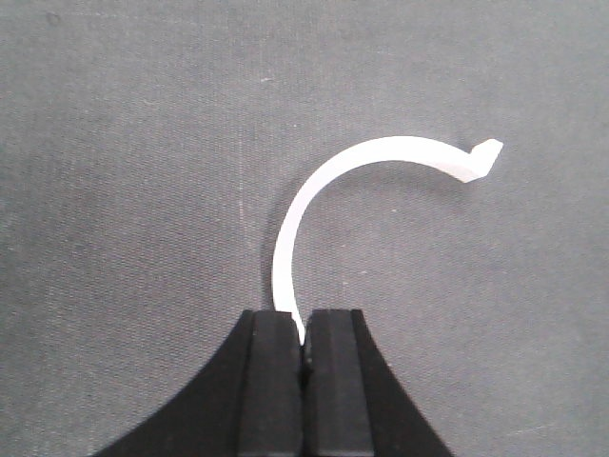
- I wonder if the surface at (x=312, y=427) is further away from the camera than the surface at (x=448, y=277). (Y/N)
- N.
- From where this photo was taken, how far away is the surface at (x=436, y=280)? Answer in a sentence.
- The distance from the camera to the surface at (x=436, y=280) is 28.2 cm.
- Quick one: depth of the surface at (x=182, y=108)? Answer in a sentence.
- Looking through the camera, the surface at (x=182, y=108) is about 28.1 cm away.
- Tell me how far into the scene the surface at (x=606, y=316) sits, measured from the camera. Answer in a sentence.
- From the viewpoint of this photo, the surface at (x=606, y=316) is 29.4 cm away.
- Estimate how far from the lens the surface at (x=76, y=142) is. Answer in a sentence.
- In camera coordinates, the surface at (x=76, y=142) has a depth of 26.7 cm.
